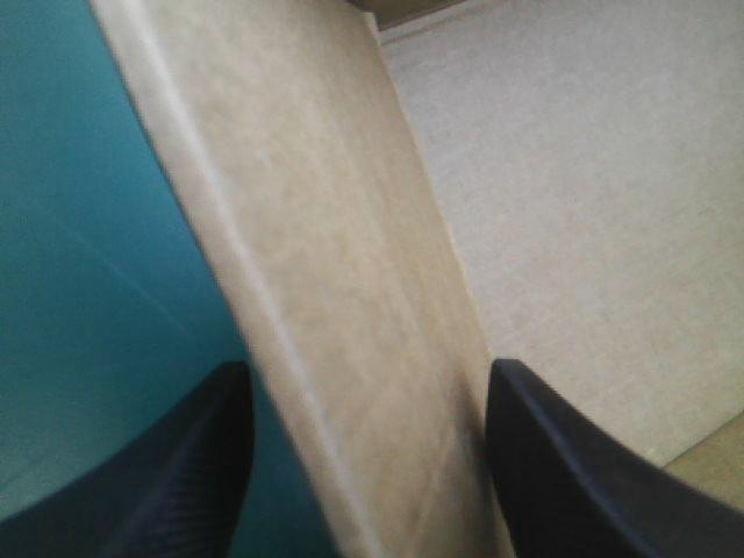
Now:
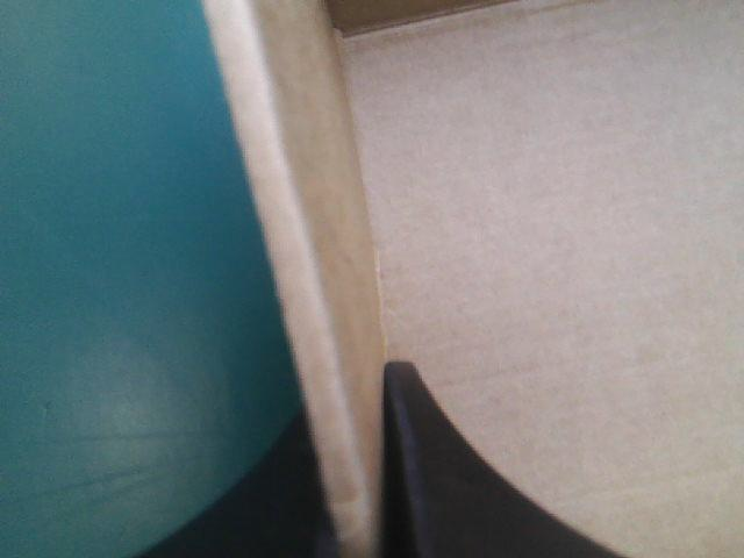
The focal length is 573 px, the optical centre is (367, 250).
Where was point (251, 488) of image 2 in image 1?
on the gripper
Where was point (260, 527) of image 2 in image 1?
on the gripper
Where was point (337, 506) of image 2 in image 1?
on the gripper
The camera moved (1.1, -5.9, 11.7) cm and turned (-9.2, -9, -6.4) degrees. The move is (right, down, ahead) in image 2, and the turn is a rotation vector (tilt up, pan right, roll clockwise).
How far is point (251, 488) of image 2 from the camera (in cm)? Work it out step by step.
In image 1: it moves with the camera, so can't triangulate
Depth by eye: about 7.3 cm
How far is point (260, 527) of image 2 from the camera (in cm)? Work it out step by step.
In image 1: it moves with the camera, so can't triangulate
Depth by eye: about 6.4 cm
